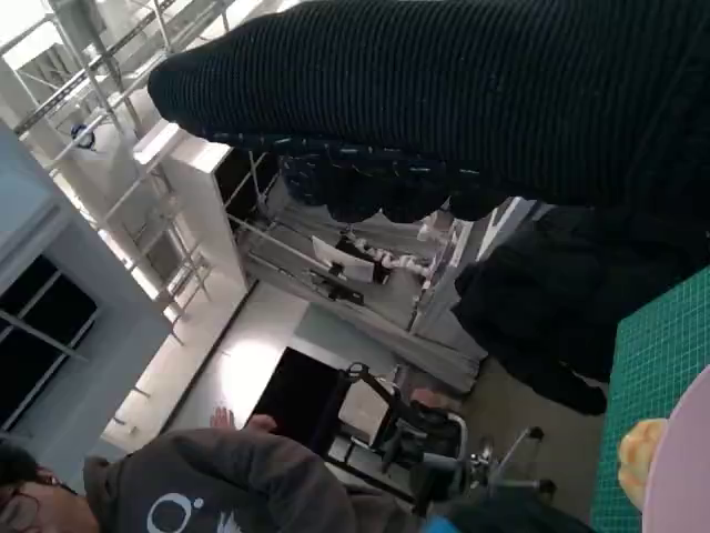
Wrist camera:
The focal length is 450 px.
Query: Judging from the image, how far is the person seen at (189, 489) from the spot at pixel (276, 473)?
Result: 13.7 centimeters
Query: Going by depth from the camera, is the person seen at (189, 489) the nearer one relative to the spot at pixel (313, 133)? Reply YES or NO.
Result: NO
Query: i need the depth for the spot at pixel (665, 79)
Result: 6.5 centimeters
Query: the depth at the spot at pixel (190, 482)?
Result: 67.8 centimeters
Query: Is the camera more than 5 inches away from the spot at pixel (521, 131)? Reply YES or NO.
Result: NO
